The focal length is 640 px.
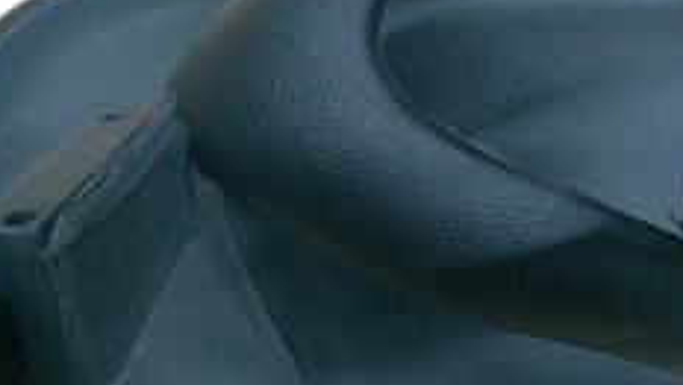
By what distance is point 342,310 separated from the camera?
0.14 metres

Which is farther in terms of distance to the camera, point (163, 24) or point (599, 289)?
point (163, 24)

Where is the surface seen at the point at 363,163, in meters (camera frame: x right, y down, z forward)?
(0.003, -0.004, 0.095)

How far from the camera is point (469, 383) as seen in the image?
0.481 ft

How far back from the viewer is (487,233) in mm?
94

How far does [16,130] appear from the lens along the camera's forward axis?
0.14m

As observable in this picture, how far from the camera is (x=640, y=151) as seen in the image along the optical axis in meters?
0.16

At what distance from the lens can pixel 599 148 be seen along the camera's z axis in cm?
15.9

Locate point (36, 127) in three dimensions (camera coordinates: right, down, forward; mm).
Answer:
(-64, -14, 140)

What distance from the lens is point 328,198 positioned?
97 mm

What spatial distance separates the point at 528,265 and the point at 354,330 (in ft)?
0.19

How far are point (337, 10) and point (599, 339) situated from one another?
66 mm

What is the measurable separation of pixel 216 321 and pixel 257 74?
0.203ft

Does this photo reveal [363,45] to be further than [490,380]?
No

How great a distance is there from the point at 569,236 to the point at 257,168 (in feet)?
0.16

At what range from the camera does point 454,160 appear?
9.4 cm

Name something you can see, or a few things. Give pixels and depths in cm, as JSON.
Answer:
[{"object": "thong strap", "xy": [366, 121], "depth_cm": 9.5}]

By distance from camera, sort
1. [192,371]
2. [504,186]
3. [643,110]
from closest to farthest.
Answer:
[504,186] < [192,371] < [643,110]
